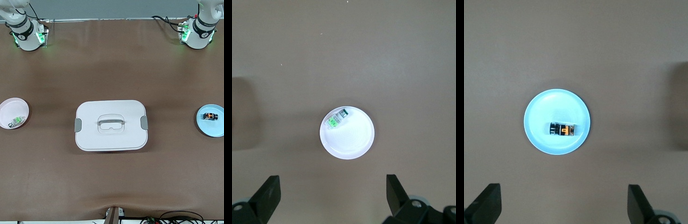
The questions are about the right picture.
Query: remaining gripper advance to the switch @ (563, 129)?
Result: Roughly 425 mm
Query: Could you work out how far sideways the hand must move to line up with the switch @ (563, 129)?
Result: Left 29 mm
